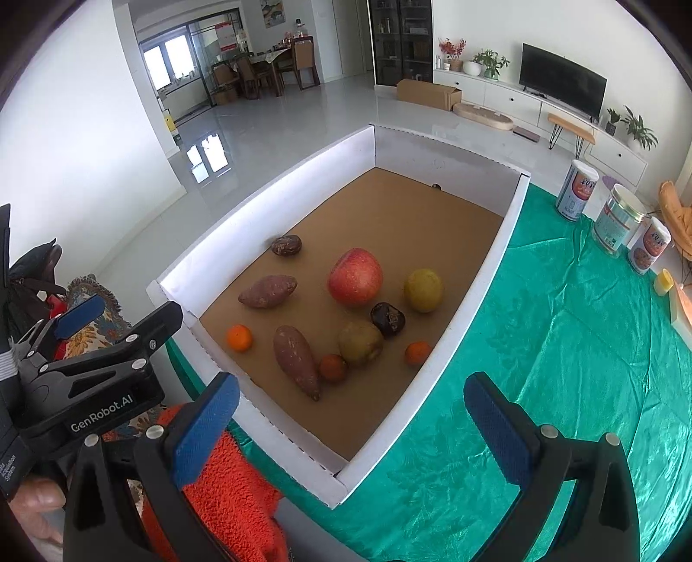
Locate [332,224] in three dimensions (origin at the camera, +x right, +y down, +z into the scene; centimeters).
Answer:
(-2.8, -11.4, 40.2)

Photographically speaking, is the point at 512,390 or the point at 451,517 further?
the point at 512,390

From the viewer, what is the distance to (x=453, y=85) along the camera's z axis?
6.349ft

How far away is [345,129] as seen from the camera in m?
1.844

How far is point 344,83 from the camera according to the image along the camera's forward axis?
2917 mm

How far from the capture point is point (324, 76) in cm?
301.4

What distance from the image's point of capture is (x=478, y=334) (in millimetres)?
292

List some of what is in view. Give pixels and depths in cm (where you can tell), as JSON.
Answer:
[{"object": "white-walled box", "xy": [277, 186], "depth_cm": 33.0}, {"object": "yellow fruit", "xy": [423, 290], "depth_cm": 28.2}, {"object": "green cloth", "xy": [562, 368], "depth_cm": 25.0}, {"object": "red apple", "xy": [356, 277], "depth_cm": 27.7}, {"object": "green-brown fruit", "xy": [360, 344], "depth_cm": 25.9}, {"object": "orange fuzzy sleeve", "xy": [225, 489]}]

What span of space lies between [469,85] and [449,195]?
2.595 m

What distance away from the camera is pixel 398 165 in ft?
1.489

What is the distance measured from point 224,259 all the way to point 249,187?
4.639 feet

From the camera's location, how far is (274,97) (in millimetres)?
2912

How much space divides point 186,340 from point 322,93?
11.991 feet

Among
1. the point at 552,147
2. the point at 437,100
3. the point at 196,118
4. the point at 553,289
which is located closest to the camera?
the point at 553,289

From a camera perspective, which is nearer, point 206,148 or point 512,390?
point 512,390

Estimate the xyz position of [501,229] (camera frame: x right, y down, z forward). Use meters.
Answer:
(0.161, -0.073, 0.247)

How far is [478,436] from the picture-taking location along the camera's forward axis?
22.8cm

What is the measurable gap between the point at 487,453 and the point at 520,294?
8.40 inches
